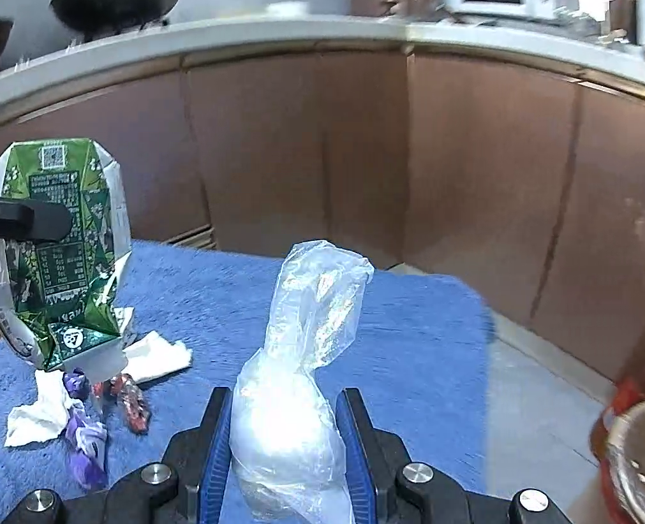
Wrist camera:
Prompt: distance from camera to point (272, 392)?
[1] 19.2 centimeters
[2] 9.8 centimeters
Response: [2] 9.8 centimeters

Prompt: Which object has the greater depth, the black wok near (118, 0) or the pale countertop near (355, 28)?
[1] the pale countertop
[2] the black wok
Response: [1] the pale countertop

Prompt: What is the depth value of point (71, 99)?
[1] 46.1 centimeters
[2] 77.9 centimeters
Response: [1] 46.1 centimeters

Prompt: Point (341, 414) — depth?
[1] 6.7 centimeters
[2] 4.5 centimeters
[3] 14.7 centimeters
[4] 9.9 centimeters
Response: [4] 9.9 centimeters

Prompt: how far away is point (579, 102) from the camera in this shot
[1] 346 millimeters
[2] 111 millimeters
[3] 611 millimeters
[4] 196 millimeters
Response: [3] 611 millimeters

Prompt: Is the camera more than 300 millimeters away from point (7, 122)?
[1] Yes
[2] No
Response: [1] Yes

